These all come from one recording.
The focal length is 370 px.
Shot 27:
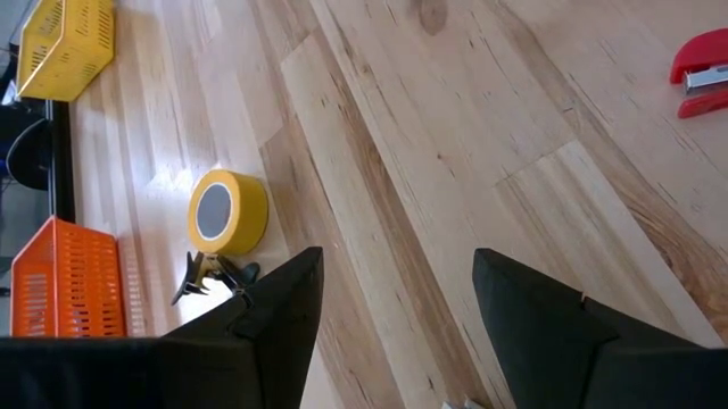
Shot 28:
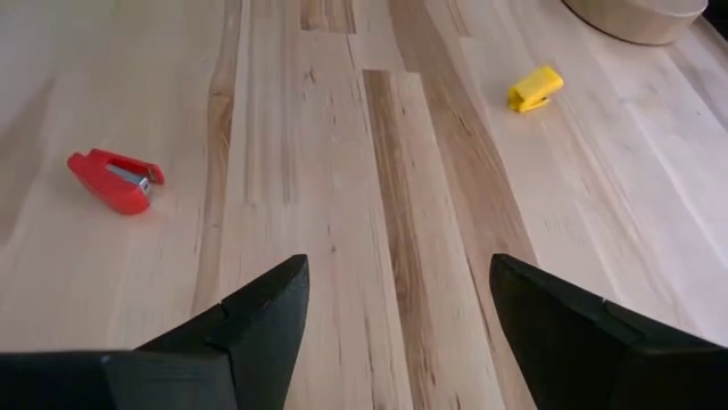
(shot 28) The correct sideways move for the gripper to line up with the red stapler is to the left.
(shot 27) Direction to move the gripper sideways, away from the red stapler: left.
